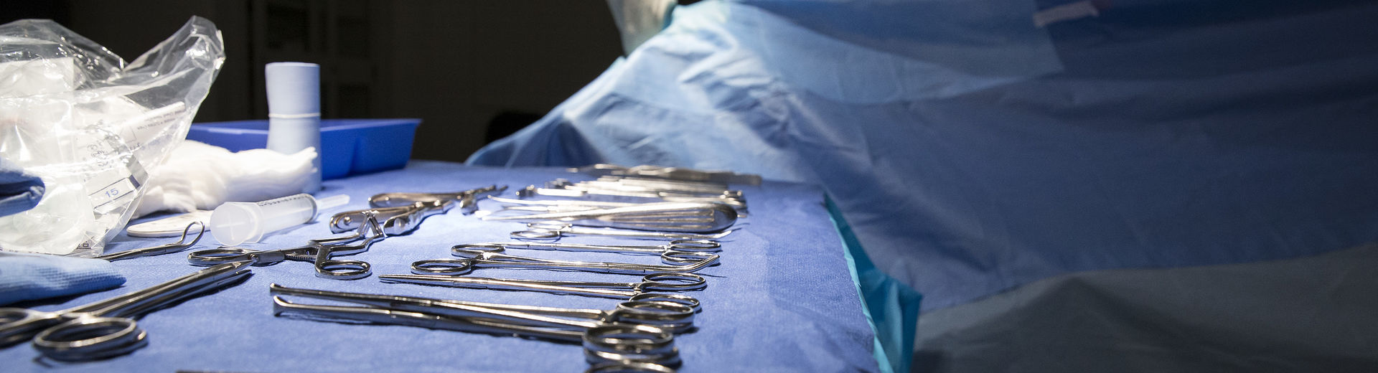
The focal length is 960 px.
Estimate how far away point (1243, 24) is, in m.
0.863
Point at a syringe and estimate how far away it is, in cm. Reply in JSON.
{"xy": [266, 216], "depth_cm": 56.9}
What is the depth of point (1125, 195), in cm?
87.3
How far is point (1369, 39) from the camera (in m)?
0.819
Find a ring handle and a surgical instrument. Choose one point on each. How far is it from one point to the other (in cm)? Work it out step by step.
Ring handle: at (90, 338), depth ≈ 35.0 cm
Surgical instrument: at (517, 313), depth ≈ 39.4 cm
Offset in the image plane ≈ 14.8 cm
Depth offset = 39.4 - 35.0 = 4.4 cm
Total distance = sqrt(offset in the image plane^2 + depth offset^2) = sqrt(14.8^2 + 4.4^2) = 15.4 cm
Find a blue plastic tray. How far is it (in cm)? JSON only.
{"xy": [335, 143], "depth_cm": 87.0}
